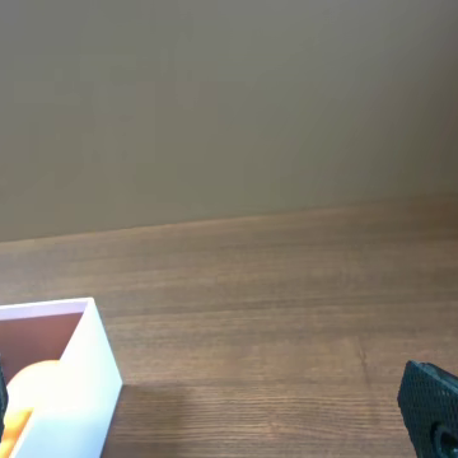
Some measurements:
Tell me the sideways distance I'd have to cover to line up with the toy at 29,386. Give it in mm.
130mm to the left

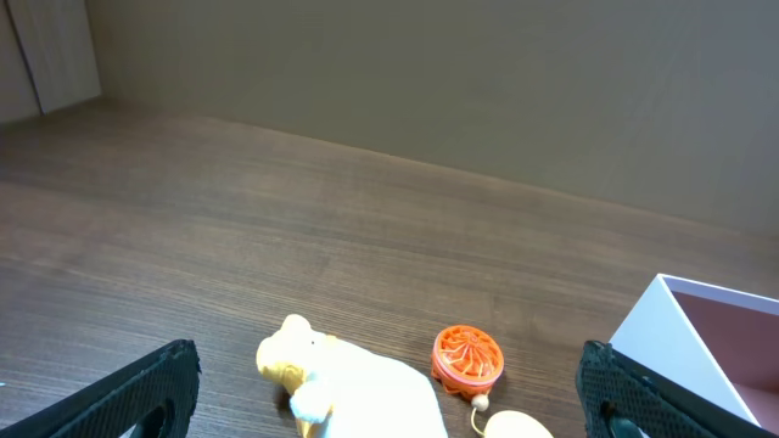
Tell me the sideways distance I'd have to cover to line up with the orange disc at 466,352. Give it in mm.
56mm to the right

